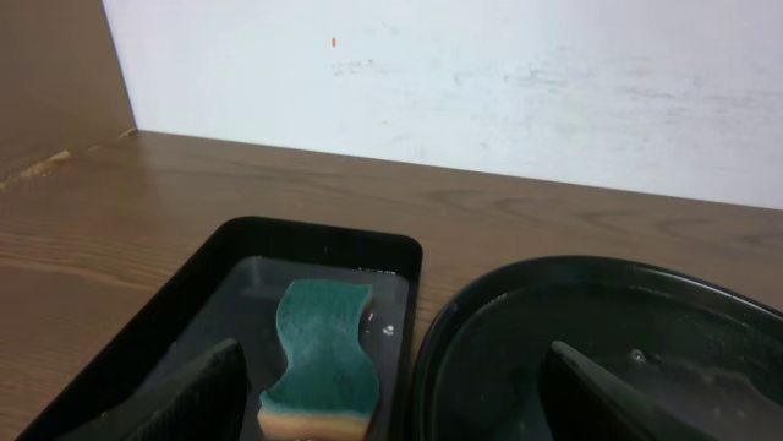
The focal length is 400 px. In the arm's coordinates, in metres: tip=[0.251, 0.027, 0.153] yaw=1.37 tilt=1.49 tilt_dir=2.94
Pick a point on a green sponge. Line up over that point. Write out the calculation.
Green sponge: at (319, 403)
Where the gripper would land: below the picture
Error right in the picture ~ -0.034 m
Error up in the picture ~ 0.081 m
Picture right, in the arm's axes = (cos(yaw), sin(yaw)) = (cos(1.37), sin(1.37)) = (0.199, 0.980)
Picture up, in the arm's axes = (-sin(yaw), cos(yaw)) = (-0.980, 0.199)
Move = error right * picture right + error up * picture up = -0.034 * (0.199, 0.980) + 0.081 * (-0.980, 0.199) = (-0.086, -0.017) m
Target = tip + move = (0.251, 0.027) + (-0.086, -0.017) = (0.165, 0.010) m
Length of the move = sqrt((-0.086)**2 + (-0.017)**2) = 0.088 m
Lined up already (within 0.02 m)? 0.088 >= 0.02, so no
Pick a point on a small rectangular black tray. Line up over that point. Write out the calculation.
Small rectangular black tray: at (213, 305)
Where the gripper would land: below the picture
Error right in the picture ~ -0.142 m
Error up in the picture ~ 0.186 m
Picture right, in the arm's axes = (cos(yaw), sin(yaw)) = (cos(1.37), sin(1.37)) = (0.199, 0.980)
Picture up, in the arm's axes = (-sin(yaw), cos(yaw)) = (-0.980, 0.199)
Move = error right * picture right + error up * picture up = -0.142 * (0.199, 0.980) + 0.186 * (-0.980, 0.199) = (-0.211, -0.102) m
Target = tip + move = (0.251, 0.027) + (-0.211, -0.102) = (0.040, -0.075) m
Length of the move = sqrt((-0.211)**2 + (-0.102)**2) = 0.234 m
Lined up already (within 0.02 m)? 0.234 >= 0.02, so no
